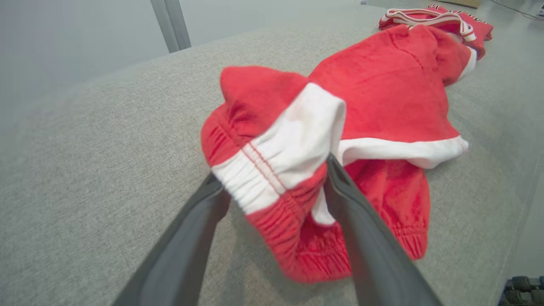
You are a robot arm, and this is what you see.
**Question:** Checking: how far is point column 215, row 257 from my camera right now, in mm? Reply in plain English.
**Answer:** Looks like 128mm.

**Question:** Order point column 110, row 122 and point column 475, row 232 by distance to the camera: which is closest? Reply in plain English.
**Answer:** Point column 475, row 232 is closer to the camera.

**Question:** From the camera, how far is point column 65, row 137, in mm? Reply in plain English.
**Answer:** The depth is 193mm.

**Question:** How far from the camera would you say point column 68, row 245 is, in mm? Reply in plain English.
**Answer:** 128mm, roughly.

